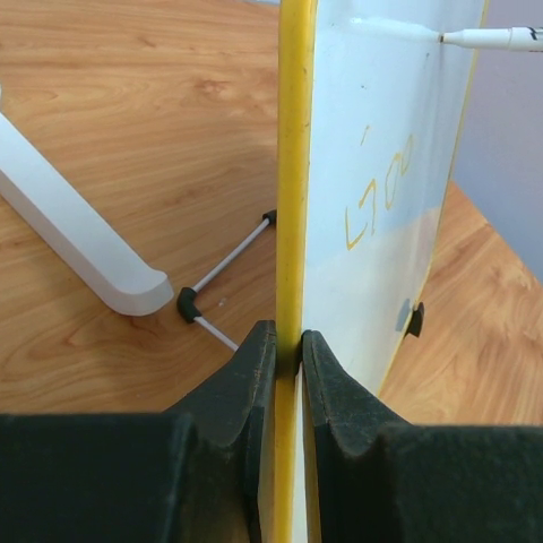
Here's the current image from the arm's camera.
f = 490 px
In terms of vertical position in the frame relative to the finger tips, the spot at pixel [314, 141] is further up.
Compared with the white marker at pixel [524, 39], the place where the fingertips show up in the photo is lower.
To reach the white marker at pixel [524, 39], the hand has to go right.
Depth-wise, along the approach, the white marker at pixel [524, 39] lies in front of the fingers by 0.137m.
